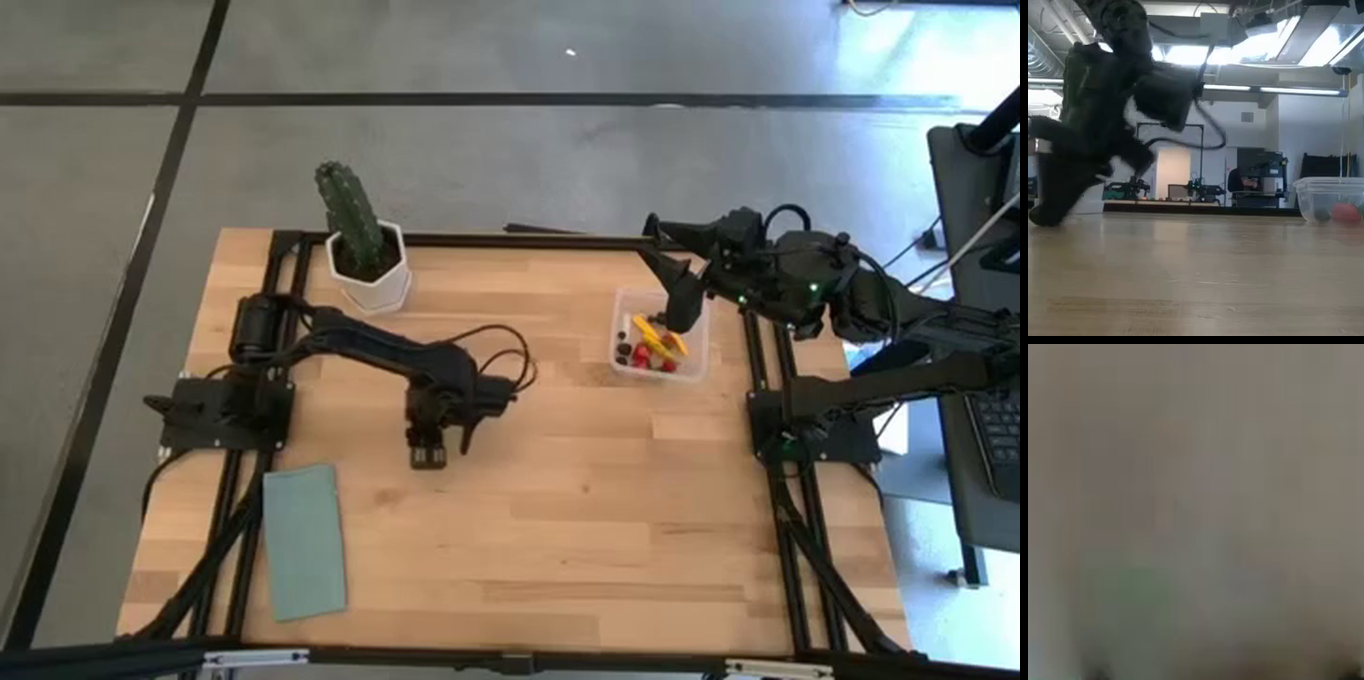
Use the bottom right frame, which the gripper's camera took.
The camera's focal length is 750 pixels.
Can you tell how far the surface at <1130, 503> is from the camera in centimetres? A rough figure will do. Tell me briefly. Looks like 9 cm.
From the surface at <1139, 632>, how far is the surface at <1130, 503> in centimetres? A rough figure will do. Tell me briefly. About 2 cm.
Checking: how far is the surface at <1139, 632> from my camera right now in centimetres? A rough figure will do. Tell me briefly. Roughly 10 cm from the viewpoint.
camera to the surface at <1128, 538> distance pls
Use centimetres. A rough figure will do. Tell me briefly. Around 10 cm.
